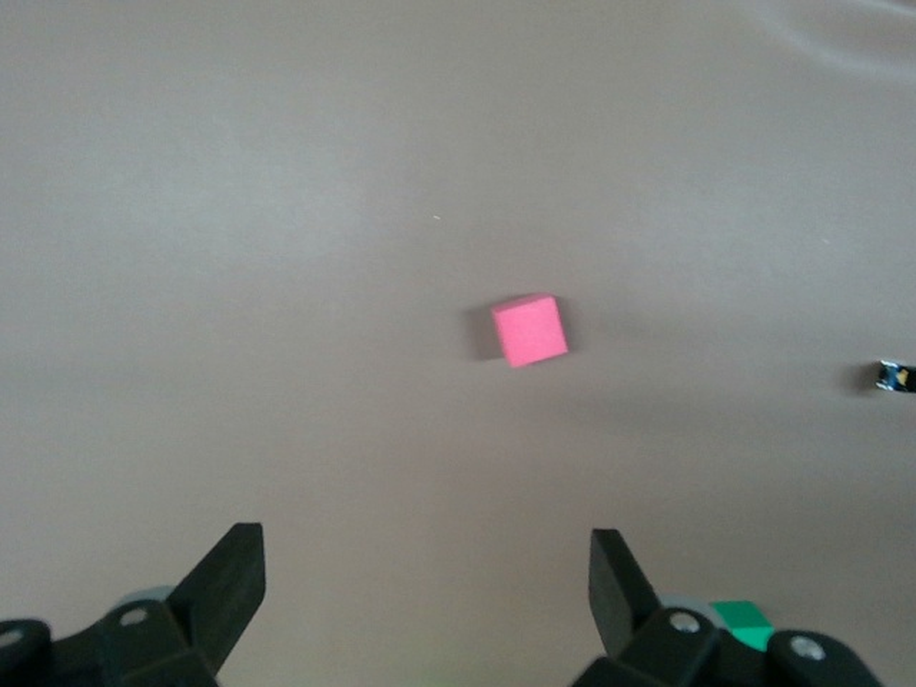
Input: Can I get the width of the pink cube near (530, 328)? Tell me briefly.
Output: Probably around 6.3 centimeters.
Input: Which one is more distant from the lens: the pink cube near (530, 328) or the green cube near (742, 616)? Tell me briefly.
Output: Looks like the green cube.
